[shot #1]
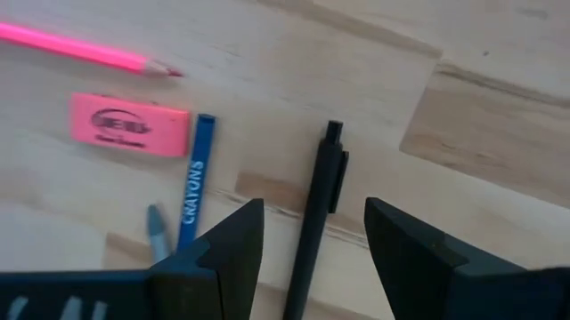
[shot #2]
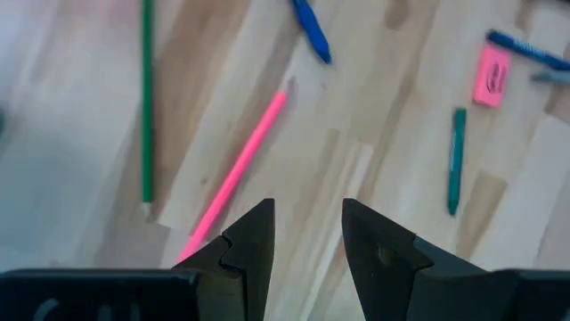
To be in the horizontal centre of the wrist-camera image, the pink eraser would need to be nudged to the left.
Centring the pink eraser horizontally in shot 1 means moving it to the right.
